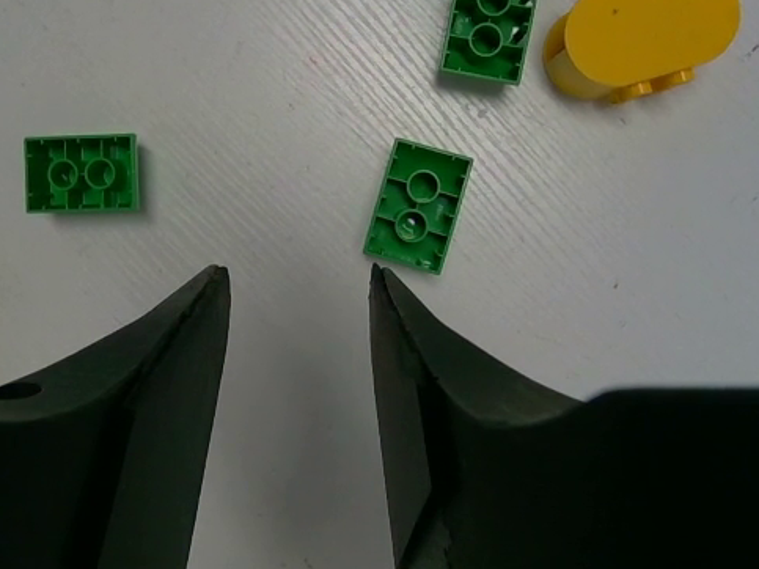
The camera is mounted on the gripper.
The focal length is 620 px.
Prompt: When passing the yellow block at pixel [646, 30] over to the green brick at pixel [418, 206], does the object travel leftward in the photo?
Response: Yes

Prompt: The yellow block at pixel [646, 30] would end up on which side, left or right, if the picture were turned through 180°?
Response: Left

